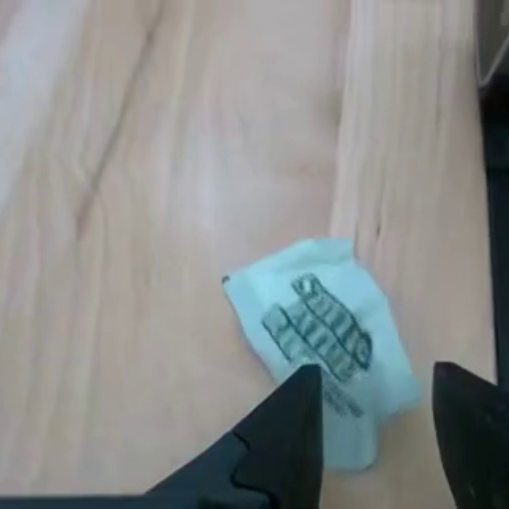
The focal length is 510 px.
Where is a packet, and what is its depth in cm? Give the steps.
Location: (331, 351)
Opposite edges: (274, 253), (382, 422)
Size in the image = √((382 - 274)² + (422 - 253)²) = 201 px
Actual size ≈ 4.8 cm
Depth = focal length × actual size / size in the image = 510 × 4.8 / 201 = 12.2 cm
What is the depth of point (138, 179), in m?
0.143
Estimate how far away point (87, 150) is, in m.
0.147
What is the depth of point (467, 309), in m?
0.129
